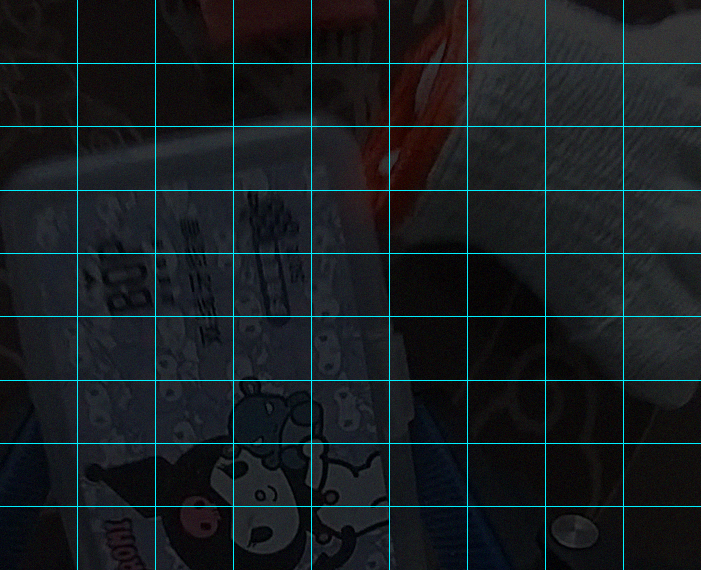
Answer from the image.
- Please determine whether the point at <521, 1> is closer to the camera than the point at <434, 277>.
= Yes
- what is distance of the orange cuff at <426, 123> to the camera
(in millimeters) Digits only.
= 103
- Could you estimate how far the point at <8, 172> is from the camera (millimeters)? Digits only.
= 122
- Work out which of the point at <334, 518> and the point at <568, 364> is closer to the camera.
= point at <334, 518>
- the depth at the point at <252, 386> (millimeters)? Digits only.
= 102
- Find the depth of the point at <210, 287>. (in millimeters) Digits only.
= 100
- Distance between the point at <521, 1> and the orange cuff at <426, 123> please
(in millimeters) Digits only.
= 30
